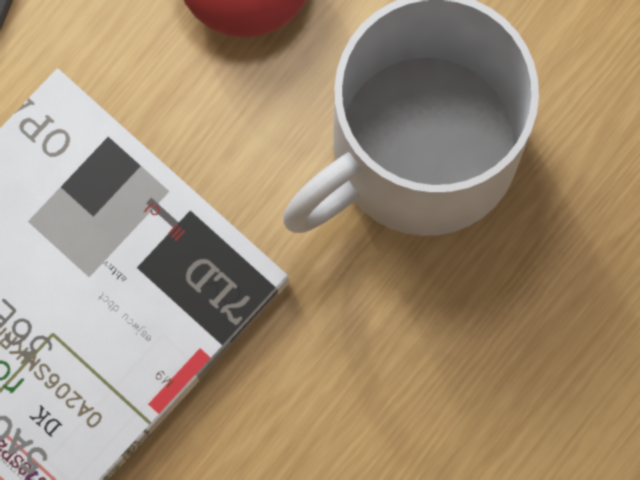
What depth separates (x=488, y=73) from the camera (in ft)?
3.866

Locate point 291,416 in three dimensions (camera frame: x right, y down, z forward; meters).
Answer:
(-0.013, 0.078, 1.173)

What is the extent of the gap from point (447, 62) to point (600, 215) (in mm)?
98

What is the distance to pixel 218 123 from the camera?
119.5 centimetres

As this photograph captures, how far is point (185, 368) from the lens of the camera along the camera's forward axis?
45.53 inches

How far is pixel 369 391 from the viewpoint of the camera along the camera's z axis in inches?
46.25

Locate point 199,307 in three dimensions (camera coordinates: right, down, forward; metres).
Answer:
(-0.053, 0.030, 1.161)

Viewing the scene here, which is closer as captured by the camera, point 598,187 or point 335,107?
point 335,107

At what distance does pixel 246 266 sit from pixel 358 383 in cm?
7.3

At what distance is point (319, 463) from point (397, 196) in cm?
13.7

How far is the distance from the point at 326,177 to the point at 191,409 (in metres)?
0.141

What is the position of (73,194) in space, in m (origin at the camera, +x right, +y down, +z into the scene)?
(-0.109, -0.020, 1.169)

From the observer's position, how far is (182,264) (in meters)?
1.164

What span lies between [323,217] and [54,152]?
124 mm

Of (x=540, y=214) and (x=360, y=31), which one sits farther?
(x=540, y=214)

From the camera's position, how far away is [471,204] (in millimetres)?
1128

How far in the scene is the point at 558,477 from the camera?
1168 millimetres

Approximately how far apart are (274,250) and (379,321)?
0.187ft

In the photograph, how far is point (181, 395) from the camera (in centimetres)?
116.1

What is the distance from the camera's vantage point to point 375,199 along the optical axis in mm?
1140
